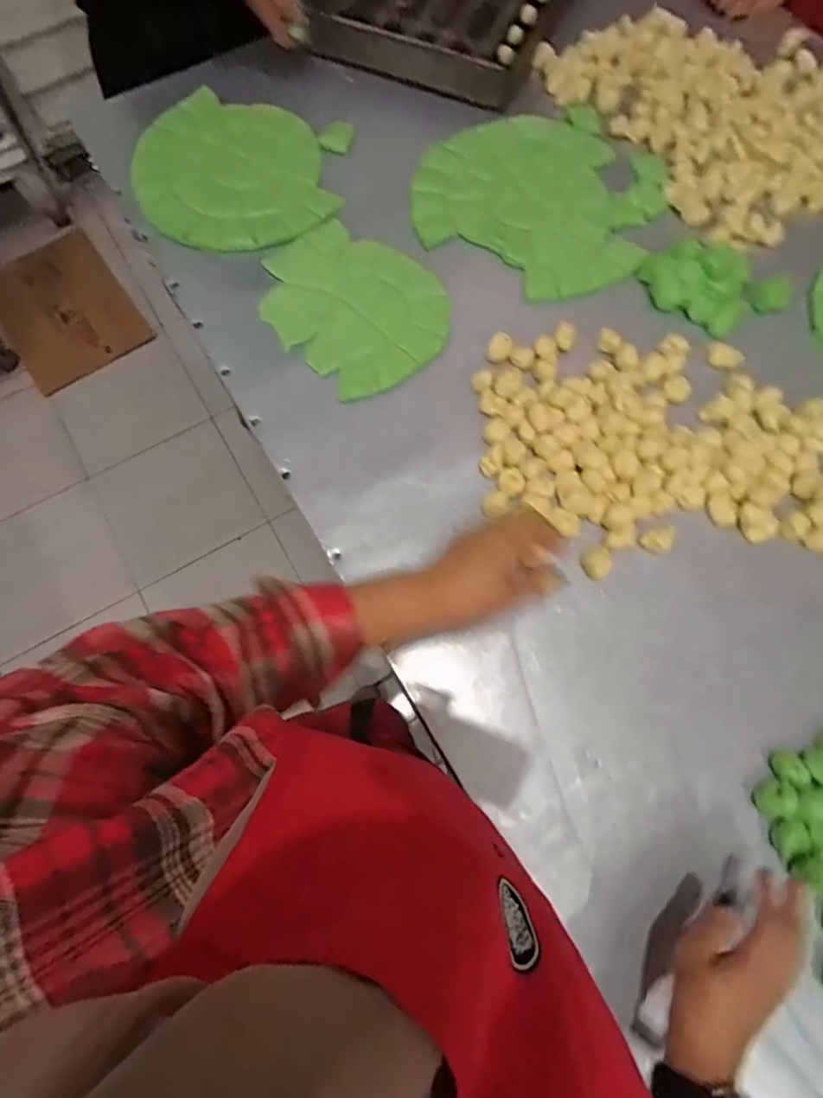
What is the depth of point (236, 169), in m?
0.716
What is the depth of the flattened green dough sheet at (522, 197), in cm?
70.7
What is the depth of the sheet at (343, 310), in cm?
65.8
